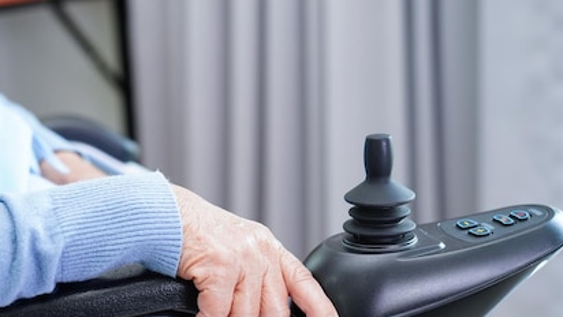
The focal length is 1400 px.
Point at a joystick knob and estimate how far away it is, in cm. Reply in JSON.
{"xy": [379, 204], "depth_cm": 81.1}
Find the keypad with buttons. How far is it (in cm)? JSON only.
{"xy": [491, 223], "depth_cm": 83.2}
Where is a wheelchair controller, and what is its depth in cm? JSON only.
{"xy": [420, 272], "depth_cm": 79.5}
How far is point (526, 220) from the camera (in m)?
0.825
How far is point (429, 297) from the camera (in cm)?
79.4
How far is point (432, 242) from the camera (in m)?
0.817
